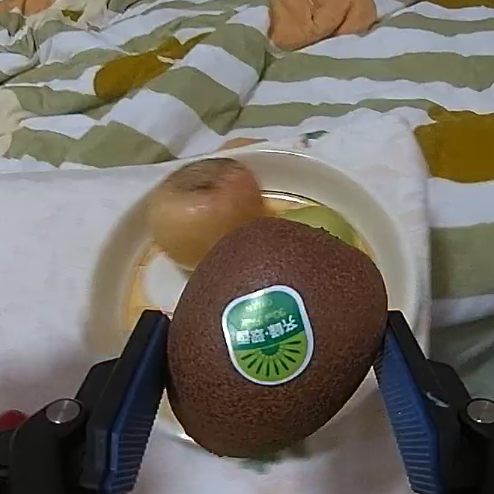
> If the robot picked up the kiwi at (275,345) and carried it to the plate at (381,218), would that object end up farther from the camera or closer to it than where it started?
farther
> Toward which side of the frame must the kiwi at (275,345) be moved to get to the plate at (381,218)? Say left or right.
right
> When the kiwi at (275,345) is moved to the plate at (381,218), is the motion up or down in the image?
up
